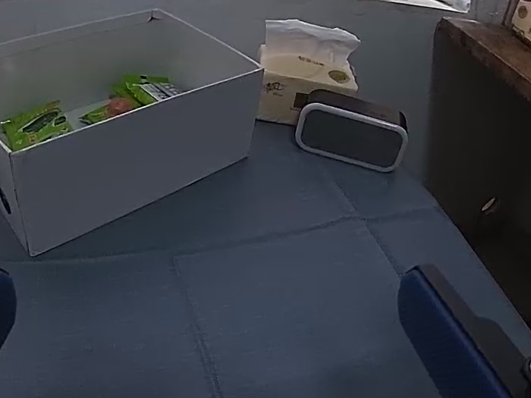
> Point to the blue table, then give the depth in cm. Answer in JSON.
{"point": [203, 366], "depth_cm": 33.2}
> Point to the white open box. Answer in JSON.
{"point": [136, 161]}
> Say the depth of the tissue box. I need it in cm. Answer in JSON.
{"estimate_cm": 59.4}
